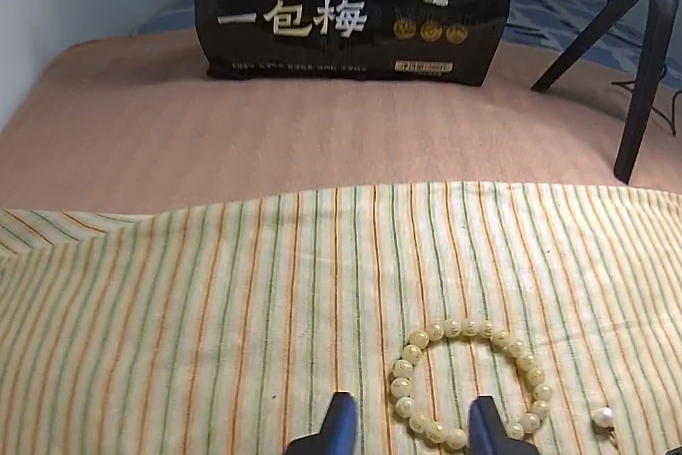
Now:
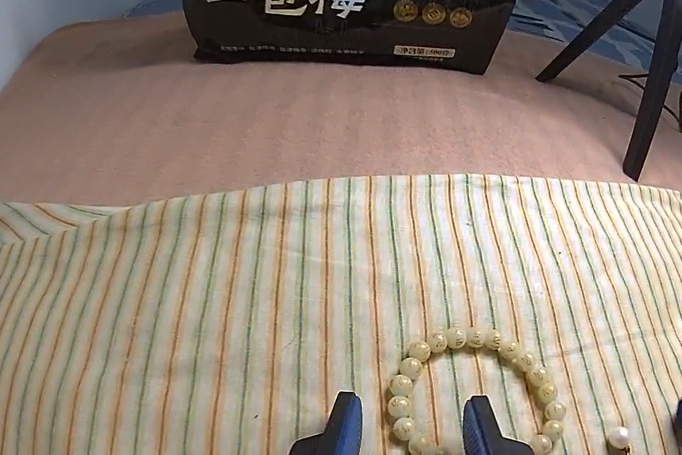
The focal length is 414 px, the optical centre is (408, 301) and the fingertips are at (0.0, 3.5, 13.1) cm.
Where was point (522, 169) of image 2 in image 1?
[514, 175]
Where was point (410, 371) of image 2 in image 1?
[410, 356]
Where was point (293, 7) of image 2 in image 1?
[299, 27]
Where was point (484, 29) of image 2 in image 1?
[479, 44]
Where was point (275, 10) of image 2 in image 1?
[283, 30]
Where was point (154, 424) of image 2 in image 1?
[182, 405]
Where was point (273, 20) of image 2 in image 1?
[281, 40]
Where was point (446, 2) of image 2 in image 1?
[442, 19]
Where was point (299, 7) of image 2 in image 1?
[304, 27]
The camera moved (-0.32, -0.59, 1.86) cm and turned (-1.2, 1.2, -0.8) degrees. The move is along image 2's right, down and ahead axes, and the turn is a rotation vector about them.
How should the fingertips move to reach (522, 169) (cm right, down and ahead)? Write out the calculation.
Same point in image 1: (514, 175)
Lens distortion: small
With the camera's turn undone = (514, 175) rotated by (1.2, -1.2, 0.8) degrees = (507, 168)
Shift in x = 507 − 522 = -15 px
Pixels from centre = 507 − 408 = 99 px
Depth = (focal length × move right − pixels from centre × move ahead) ÷ shift = (414 × (-0.32) − 99 × 1.86) ÷ (-15) = (-132.48 − 184.14) ÷ (-15) = -316.62 ÷ (-15) = 21.1 cm
Right of the camera ≈ 6.2 cm
Down from the camera ≈ -7.2 cm
From the fingertips = (right, down, depth) − fingertips = (6.2, -7.2, 21.1) − (0.0, 3.5, 13.1) = (6.2, -10.7, 8.0) cm
Between the fingers? no
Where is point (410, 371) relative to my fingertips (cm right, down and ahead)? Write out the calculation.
Same point in image 1: (410, 356)
Lens distortion: small
With the camera's turn undone = (410, 356) rotated by (1.2, -1.2, 0.8) degrees = (401, 347)
Shift in y = 347 − 371 = -24 px
Pixels from centre = 347 − 301 = 46 px
Depth = (focal length × move down − pixels from centre × move ahead) ÷ shift = (414 × (-0.59) − 46 × 1.86) ÷ (-24) = (-244.26 − 85.56) ÷ (-24) = -329.82 ÷ (-24) = 13.7 cm
Right of the camera = (x − centre x) × depth ÷ focal length = (410 − 408) × 13.7 ÷ 414 = 0.1 cm
Down from the camera = (y − centre y) × depth ÷ focal length = (371 − 301) × 13.7 ÷ 414 = 2.3 cm
From the fingertips = (right, down, depth) − fingertips = (0.1, 2.3, 13.7) − (0.0, 3.5, 13.1) = (0.1, -1.2, 0.6) cm
Between the fingers? maybe
